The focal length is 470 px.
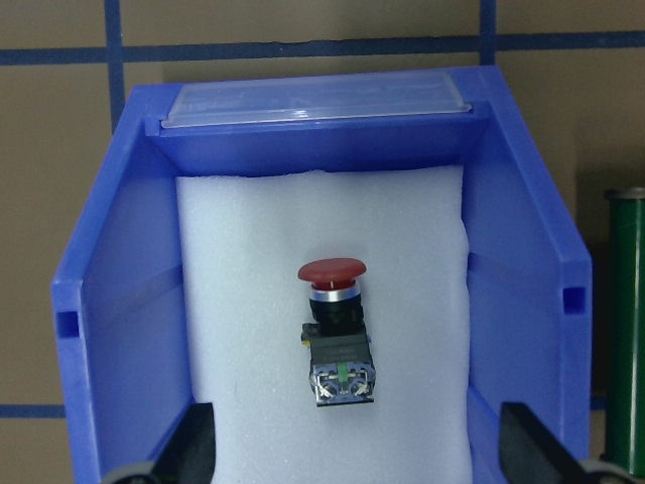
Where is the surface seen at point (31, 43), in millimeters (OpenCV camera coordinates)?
(-188, -128, 298)

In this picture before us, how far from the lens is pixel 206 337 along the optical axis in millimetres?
288

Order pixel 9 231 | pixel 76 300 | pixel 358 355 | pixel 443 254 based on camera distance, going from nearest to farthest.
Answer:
1. pixel 76 300
2. pixel 358 355
3. pixel 443 254
4. pixel 9 231

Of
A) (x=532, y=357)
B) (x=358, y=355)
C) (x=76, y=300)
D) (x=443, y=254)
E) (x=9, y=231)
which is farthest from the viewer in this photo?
(x=9, y=231)

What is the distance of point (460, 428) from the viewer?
29.2 cm

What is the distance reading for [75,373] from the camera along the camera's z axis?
18.1 cm

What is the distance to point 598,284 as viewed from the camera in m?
0.307

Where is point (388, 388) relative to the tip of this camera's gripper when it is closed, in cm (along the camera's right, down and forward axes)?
(2.7, 3.3, 13.0)

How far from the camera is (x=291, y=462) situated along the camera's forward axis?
296mm

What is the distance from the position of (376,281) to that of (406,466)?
120mm

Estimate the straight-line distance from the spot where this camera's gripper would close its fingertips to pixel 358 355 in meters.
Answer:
0.096

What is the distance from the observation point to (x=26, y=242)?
0.311 metres

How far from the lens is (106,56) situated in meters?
0.299

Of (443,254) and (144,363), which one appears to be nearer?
(144,363)

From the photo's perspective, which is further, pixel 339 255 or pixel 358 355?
pixel 339 255

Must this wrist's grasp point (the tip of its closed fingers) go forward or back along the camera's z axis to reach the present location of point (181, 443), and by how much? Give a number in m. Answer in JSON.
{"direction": "back", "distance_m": 0.040}

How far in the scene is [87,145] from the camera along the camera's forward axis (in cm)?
30.5

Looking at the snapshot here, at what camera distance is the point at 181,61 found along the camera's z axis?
0.299 metres

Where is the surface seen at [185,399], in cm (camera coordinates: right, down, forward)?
(-8.4, 9.4, 28.1)

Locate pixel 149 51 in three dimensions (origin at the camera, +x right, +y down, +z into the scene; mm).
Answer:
(-112, -123, 298)

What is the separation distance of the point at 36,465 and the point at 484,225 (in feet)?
1.120

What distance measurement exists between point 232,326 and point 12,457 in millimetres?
195

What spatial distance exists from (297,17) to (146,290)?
19.2 cm

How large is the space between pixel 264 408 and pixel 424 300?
0.395ft

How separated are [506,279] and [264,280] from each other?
0.138 metres

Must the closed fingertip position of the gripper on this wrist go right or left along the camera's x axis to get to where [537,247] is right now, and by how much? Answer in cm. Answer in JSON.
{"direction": "right", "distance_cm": 7.4}

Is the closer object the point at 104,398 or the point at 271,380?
the point at 104,398
